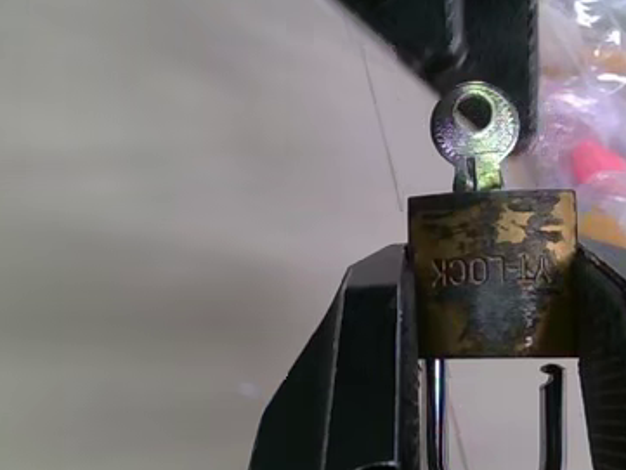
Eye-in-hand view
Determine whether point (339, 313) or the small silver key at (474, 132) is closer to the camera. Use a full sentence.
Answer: Looking at point (339, 313) and the small silver key at (474, 132), what sits nearer the lens is point (339, 313).
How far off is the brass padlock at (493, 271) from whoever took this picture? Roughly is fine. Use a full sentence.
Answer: Measured from the camera, the brass padlock at (493, 271) is 0.09 m away.
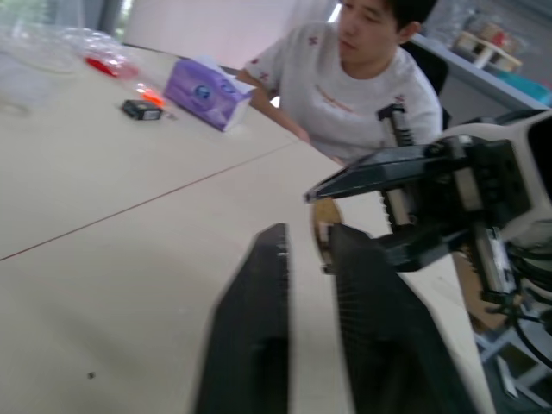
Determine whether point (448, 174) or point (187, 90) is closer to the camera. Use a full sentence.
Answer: Looking at point (448, 174) and point (187, 90), what sits nearer the lens is point (448, 174).
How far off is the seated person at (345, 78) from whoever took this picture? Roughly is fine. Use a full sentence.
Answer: Measured from the camera, the seated person at (345, 78) is 0.90 m away.
